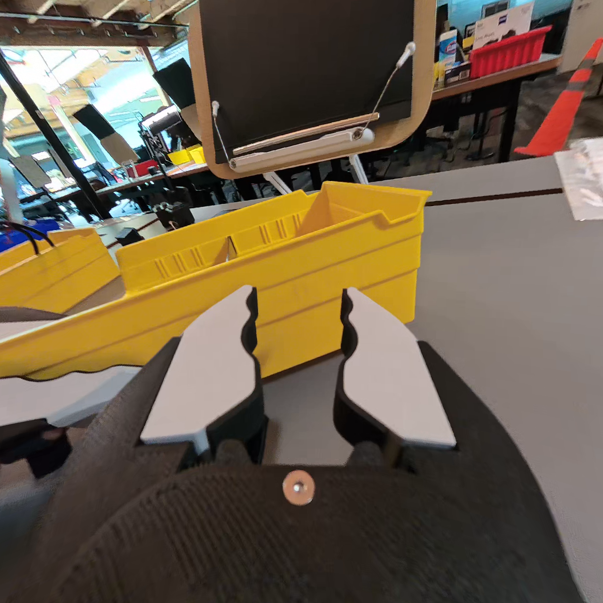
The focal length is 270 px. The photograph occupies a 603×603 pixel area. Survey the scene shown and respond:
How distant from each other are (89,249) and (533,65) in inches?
67.78

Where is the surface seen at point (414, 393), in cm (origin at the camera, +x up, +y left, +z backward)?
(-2.6, -3.2, -7.4)

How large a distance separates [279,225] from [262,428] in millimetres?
246

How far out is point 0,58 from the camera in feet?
3.696

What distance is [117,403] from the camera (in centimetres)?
6.9

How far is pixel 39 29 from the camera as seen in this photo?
4.824 m

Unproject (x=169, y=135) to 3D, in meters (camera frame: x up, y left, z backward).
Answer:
(1.592, 1.262, -2.555)

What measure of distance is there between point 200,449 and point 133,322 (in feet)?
0.399

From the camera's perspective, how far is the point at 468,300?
0.840 ft

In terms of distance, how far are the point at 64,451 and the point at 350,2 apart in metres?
0.514

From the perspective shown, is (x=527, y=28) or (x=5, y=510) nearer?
(x=5, y=510)

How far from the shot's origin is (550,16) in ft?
15.685

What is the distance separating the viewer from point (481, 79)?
3.880 ft

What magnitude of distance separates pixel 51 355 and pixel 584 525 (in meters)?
0.287

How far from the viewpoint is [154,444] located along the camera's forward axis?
0.061 m

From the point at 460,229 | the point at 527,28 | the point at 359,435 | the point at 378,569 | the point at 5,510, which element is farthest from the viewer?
the point at 527,28

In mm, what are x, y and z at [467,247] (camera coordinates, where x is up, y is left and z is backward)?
(67, -202, -324)

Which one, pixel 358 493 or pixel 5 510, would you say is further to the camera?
pixel 5 510

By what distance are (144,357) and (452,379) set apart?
0.175 metres

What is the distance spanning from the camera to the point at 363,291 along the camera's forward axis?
194 millimetres

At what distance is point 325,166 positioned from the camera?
7.672 feet

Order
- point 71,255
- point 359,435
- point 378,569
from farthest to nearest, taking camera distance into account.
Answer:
1. point 71,255
2. point 359,435
3. point 378,569
